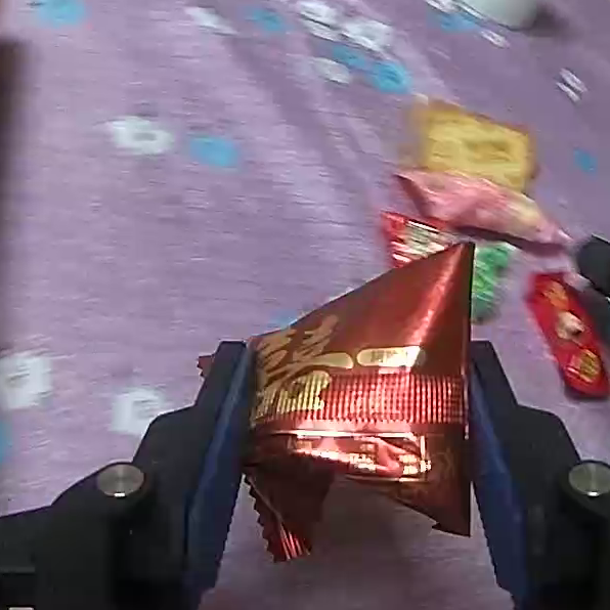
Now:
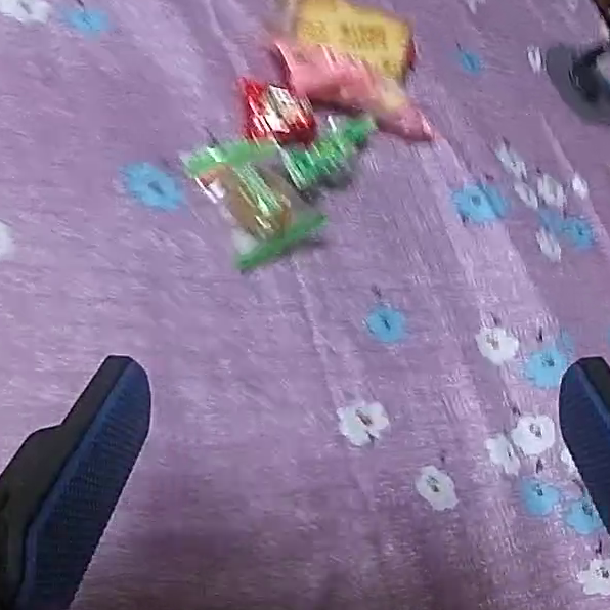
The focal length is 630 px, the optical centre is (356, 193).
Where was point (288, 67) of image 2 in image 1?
[425, 197]
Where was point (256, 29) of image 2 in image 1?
[385, 151]
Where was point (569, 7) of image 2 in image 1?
out of view
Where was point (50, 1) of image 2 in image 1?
[169, 129]
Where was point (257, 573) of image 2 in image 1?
out of view
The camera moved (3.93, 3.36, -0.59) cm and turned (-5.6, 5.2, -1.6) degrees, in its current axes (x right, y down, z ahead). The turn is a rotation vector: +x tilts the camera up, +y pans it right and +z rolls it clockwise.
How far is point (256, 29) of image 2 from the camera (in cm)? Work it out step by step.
Same point in image 1: (385, 151)
Lens distortion: too large to triangulate
Depth ≈ 32.4 cm
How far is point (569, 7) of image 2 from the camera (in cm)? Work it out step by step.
Same point in image 1: out of view, so can't triangulate
Depth ≈ 61.5 cm
